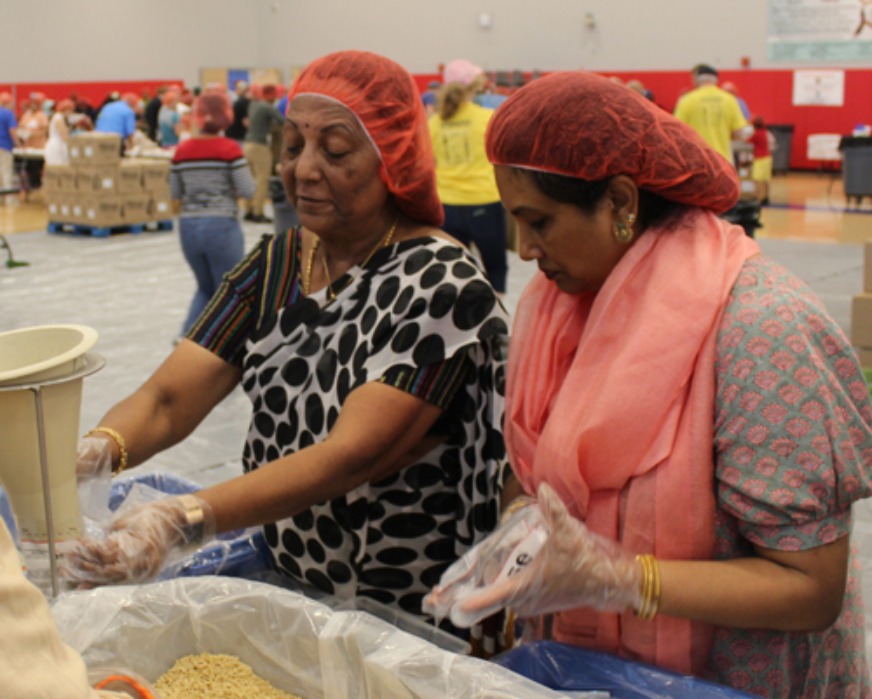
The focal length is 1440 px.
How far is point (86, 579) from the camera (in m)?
1.486
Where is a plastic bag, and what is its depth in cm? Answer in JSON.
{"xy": [489, 565], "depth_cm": 140.1}
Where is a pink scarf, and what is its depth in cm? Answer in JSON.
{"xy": [628, 415], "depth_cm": 137.7}
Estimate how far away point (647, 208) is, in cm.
143.6
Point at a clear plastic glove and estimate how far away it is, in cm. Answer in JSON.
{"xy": [541, 576], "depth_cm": 133.6}
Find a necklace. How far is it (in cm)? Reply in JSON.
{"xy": [360, 267], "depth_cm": 172.1}
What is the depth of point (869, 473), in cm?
135.3
